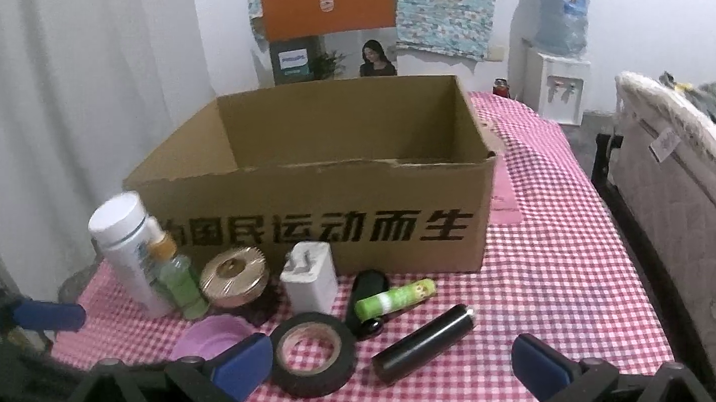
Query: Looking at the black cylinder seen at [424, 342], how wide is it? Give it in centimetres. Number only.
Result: 2.4
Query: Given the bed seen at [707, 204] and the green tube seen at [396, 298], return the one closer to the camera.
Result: green tube
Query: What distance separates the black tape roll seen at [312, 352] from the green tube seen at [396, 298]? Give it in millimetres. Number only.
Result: 77
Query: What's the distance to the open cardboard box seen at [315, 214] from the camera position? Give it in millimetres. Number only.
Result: 290
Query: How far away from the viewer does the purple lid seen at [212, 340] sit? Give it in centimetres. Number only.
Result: 28.0
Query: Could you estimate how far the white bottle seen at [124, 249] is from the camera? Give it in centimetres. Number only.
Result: 25.3
